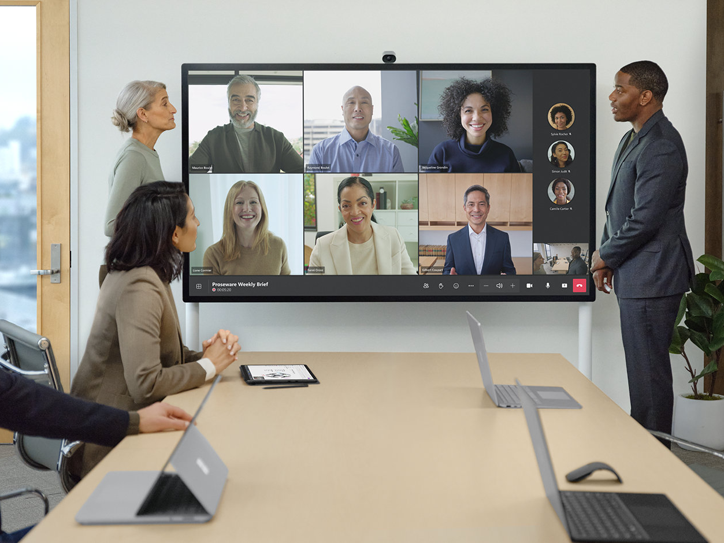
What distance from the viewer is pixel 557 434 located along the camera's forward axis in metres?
1.74

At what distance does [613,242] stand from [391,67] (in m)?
1.53

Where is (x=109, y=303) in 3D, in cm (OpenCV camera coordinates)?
(-79, 10, 226)

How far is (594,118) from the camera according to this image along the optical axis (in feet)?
12.6

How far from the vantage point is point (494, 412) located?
199 cm

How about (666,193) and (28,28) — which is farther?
(28,28)

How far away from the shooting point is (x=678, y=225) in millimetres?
3414

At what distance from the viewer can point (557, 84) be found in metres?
3.86

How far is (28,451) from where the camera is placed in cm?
249

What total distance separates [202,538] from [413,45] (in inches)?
142

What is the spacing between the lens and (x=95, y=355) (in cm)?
226

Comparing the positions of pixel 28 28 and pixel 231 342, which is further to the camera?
pixel 28 28

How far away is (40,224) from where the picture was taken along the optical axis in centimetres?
431

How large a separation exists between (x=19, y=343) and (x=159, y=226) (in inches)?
25.2

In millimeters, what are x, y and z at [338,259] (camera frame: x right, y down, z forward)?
(-131, -70, 3978)

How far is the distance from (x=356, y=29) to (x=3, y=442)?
3248 mm

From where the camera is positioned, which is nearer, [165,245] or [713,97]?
[165,245]

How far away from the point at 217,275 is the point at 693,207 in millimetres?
2805

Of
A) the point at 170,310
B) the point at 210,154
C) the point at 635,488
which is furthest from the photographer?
the point at 210,154

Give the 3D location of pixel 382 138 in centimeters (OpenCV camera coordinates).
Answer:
(12, -74, 395)

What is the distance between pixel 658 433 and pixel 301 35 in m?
3.14

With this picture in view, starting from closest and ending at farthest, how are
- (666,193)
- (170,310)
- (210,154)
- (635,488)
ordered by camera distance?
1. (635,488)
2. (170,310)
3. (666,193)
4. (210,154)

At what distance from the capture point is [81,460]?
2.25 metres
